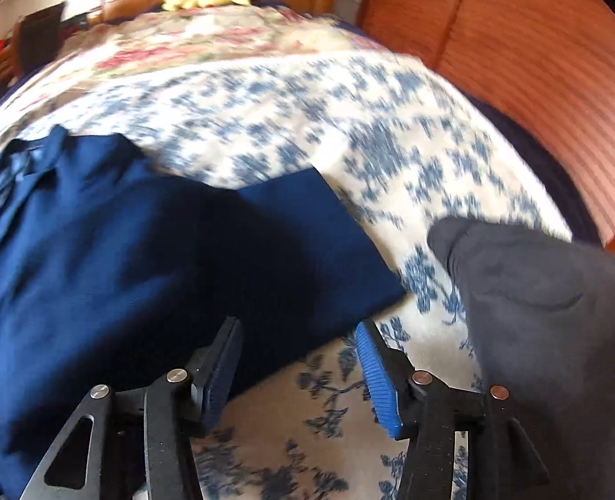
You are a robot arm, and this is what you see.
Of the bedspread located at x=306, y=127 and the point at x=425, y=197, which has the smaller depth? Pretty sure it's the point at x=425, y=197.
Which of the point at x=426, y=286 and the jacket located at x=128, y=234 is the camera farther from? The point at x=426, y=286 lies farther out.
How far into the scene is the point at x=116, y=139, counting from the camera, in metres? Roughly 0.21 metres from the viewpoint.
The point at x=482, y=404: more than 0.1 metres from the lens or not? No.
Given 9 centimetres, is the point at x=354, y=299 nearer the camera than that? No.
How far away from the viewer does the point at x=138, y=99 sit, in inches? 12 inches or so.
